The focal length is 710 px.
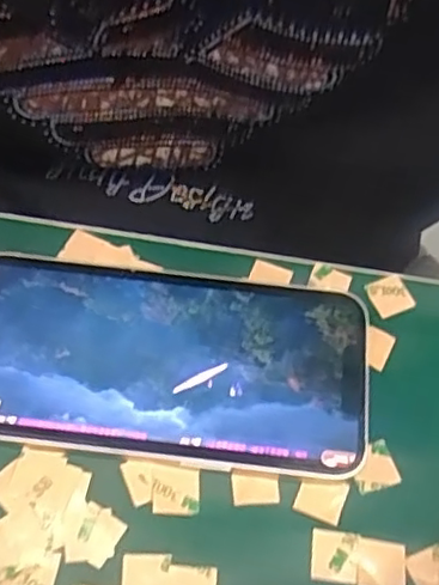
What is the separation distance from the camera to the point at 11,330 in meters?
0.250

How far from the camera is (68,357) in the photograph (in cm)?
24.5

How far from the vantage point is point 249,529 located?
22.8cm

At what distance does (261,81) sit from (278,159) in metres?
0.043

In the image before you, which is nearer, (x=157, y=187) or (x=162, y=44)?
(x=162, y=44)

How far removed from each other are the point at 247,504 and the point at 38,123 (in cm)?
16.2

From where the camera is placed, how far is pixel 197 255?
28.1 cm

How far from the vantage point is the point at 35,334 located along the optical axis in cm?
24.9

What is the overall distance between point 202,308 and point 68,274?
0.051m

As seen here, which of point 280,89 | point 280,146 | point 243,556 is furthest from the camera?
point 280,146

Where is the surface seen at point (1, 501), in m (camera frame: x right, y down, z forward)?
(-0.070, 0.067, 0.226)

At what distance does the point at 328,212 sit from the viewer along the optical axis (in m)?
0.285

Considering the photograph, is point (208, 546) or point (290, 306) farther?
point (290, 306)

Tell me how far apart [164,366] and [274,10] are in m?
0.119

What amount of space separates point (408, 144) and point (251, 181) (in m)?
0.068

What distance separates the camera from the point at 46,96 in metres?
0.271

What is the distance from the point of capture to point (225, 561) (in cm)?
22.2

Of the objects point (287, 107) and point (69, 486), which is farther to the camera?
point (287, 107)

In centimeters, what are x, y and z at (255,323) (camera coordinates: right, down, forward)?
(1.3, 1.1, 25.6)

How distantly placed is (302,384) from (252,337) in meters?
0.024

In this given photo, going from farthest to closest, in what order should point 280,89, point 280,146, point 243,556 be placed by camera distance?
point 280,146 > point 280,89 > point 243,556

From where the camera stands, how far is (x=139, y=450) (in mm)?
231

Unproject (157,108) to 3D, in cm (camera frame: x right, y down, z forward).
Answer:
(-2.4, -7.2, 28.0)
